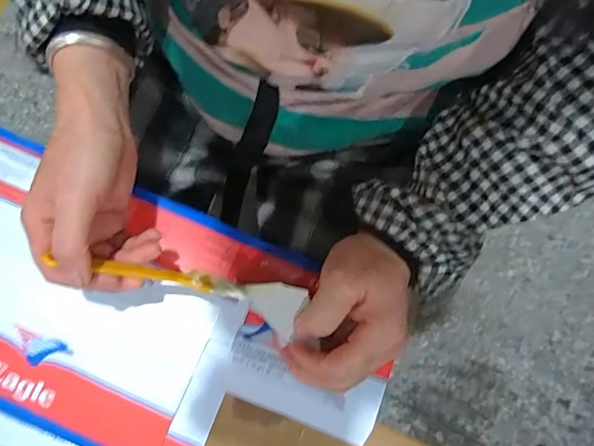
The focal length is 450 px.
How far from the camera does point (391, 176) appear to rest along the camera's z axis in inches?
15.69

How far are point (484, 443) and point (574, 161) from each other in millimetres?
980

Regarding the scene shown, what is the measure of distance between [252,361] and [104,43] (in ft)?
0.809

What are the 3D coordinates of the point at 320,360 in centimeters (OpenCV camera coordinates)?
(1.4, 9.4, 30.4)

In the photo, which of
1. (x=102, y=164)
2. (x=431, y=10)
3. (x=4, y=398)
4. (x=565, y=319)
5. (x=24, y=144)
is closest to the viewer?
(x=431, y=10)

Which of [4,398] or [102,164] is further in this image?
[4,398]

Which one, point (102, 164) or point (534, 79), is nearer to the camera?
point (102, 164)

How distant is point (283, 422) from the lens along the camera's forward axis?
1.089ft

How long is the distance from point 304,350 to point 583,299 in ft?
3.900

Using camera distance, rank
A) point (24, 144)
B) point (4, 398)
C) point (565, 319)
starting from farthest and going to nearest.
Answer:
point (565, 319), point (24, 144), point (4, 398)

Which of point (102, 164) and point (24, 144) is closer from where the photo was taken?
point (102, 164)

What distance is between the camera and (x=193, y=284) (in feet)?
1.001

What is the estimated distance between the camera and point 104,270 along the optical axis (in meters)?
0.274

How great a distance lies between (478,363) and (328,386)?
98.7cm

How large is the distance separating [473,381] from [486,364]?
57mm

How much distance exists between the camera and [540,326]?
1.239 metres

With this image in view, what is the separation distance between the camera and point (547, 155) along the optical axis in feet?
1.010

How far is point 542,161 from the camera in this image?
317mm

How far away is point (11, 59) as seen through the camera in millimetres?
1195

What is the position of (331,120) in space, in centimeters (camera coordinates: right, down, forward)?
(2.3, -8.1, 39.6)

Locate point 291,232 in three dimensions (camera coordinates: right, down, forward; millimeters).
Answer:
(-9, 11, 418)

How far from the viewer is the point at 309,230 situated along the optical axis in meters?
0.404

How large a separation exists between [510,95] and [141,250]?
252 mm
